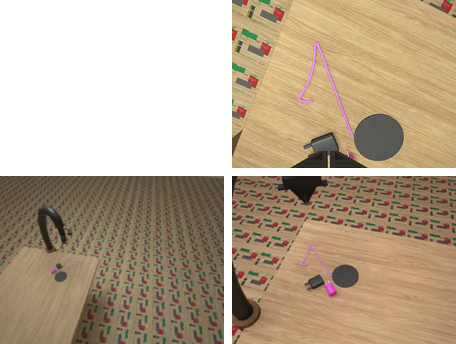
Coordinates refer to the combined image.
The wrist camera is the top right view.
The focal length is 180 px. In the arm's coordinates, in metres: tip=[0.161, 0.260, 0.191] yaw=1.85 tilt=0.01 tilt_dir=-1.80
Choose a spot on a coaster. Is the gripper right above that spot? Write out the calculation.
Coaster: pixel (379, 137)
Spot straight below the gripper: (329, 86)
Offset right in the image ≈ 0.096 m
Offset up in the image ≈ -0.104 m
Image right, in the arm's axes = (cos(yaw), sin(yaw)) = (cos(1.85), sin(1.85)) = (-0.276, 0.961)
Image up, in the arm's axes = (-sin(yaw), cos(yaw)) = (-0.961, -0.276)
Move = offset right · image right + offset up · image up = 0.096 · (-0.276, 0.961) + (-0.104) · (-0.961, -0.276) = (0.073, 0.121) m
Goal = tip + move = (0.161, 0.260) + (0.073, 0.121) = (0.234, 0.381) m
Distance to move = √(0.073² + 0.121²) = 0.141 m
Lined up (within 0.02 m)? 0.141 ≥ 0.02, so no
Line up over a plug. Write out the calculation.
Plug: pixel (323, 143)
Spot straight below the gripper: (329, 86)
Offset right in the image ≈ -0.013 m
Offset up in the image ≈ -0.109 m
Image right, in the arm's axes = (cos(yaw), sin(yaw)) = (cos(1.85), sin(1.85)) = (-0.276, 0.961)
Image up, in the arm's axes = (-sin(yaw), cos(yaw)) = (-0.961, -0.276)
Move = offset right · image right + offset up · image up = -0.013 · (-0.276, 0.961) + (-0.109) · (-0.961, -0.276) = (0.108, 0.018) m
Goal = tip + move = (0.161, 0.260) + (0.108, 0.018) = (0.269, 0.278) m
Distance to move = √(0.108² + 0.018²) = 0.109 m
Lined up to begin with (within 0.02 m)? 0.109 ≥ 0.02, so no
